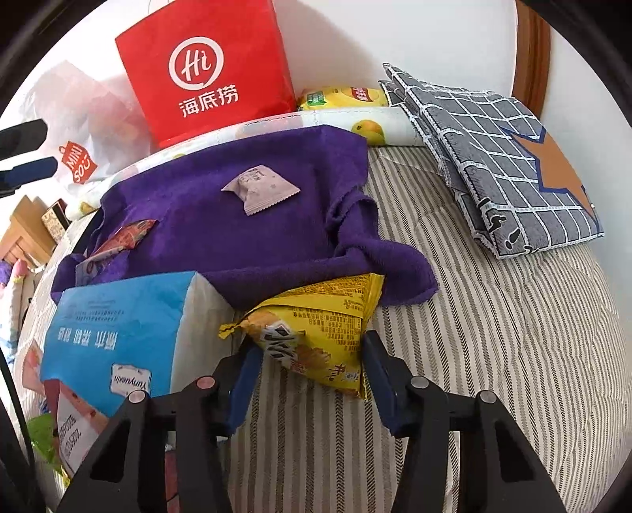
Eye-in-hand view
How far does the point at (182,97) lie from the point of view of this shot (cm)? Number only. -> 24.0
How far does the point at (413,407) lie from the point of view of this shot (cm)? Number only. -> 6.6
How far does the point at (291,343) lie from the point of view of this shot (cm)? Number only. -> 9.8
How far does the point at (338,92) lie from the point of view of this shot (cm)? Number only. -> 29.6
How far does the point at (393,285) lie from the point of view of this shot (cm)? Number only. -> 14.4
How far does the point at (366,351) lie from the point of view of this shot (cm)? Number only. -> 10.1
